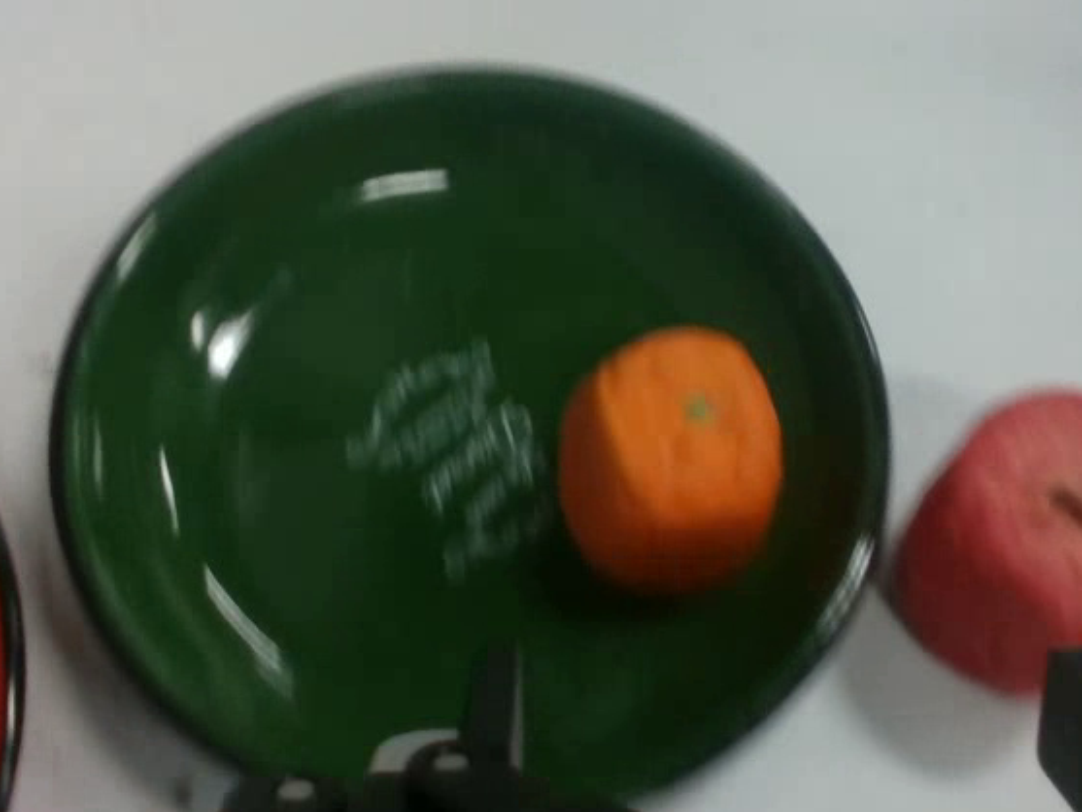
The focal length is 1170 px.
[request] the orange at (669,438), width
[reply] 5.7 centimetres
